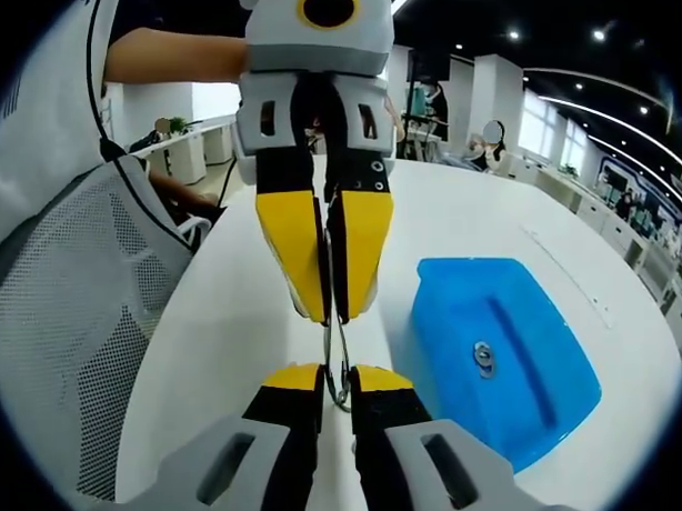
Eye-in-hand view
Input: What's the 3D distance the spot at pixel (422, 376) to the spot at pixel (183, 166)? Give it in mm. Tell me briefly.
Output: 3614 millimetres
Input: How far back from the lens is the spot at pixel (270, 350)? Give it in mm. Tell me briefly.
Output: 165 millimetres or so.
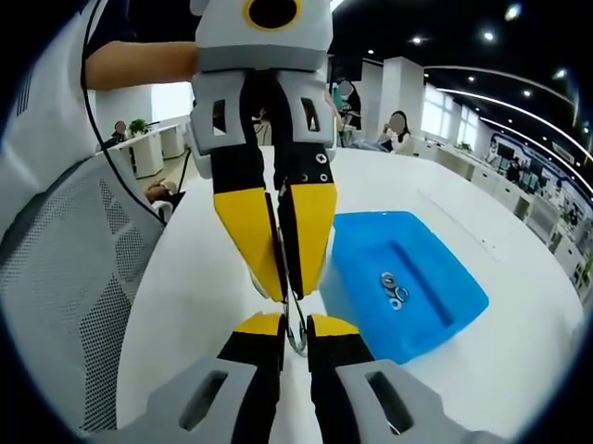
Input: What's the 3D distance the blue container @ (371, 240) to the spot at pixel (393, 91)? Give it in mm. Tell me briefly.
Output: 4429 millimetres
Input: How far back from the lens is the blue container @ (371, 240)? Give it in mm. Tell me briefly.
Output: 247 millimetres or so.
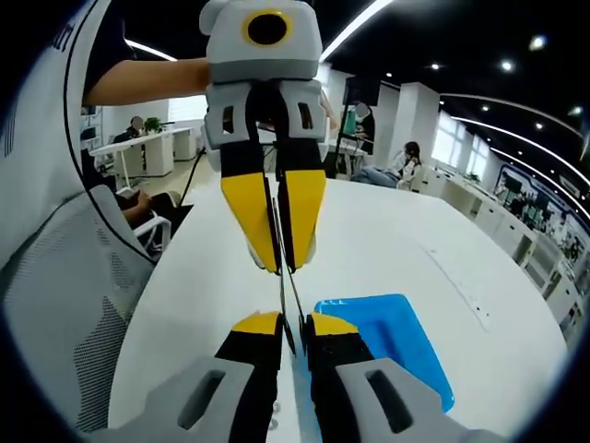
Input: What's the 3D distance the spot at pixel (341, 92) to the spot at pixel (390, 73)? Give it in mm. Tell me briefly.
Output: 1276 millimetres
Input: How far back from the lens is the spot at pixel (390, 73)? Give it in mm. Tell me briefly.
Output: 2912 millimetres or so.
